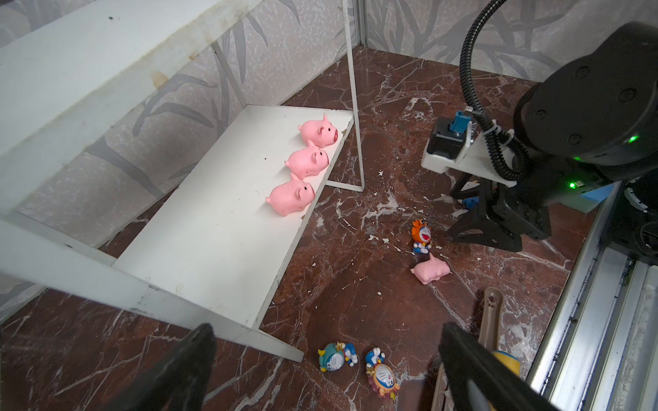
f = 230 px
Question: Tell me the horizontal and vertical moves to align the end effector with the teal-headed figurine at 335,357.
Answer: 11 mm right and 204 mm down, then it's aligned.

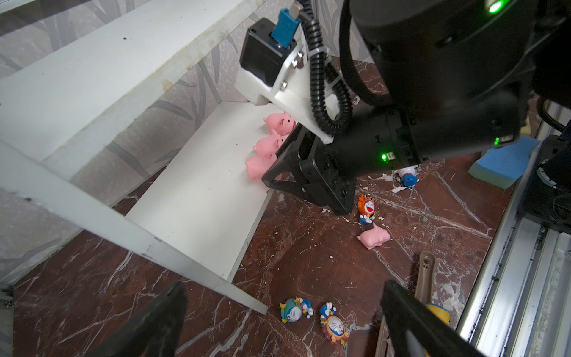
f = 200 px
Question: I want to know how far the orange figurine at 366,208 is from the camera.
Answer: Somewhere near 369 mm.

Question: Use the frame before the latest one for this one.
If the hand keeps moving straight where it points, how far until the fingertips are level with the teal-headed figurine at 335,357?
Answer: It's 117 mm.

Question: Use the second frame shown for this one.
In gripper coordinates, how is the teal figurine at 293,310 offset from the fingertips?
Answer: The fingertips need to go 16 mm right, 213 mm down and 124 mm forward.

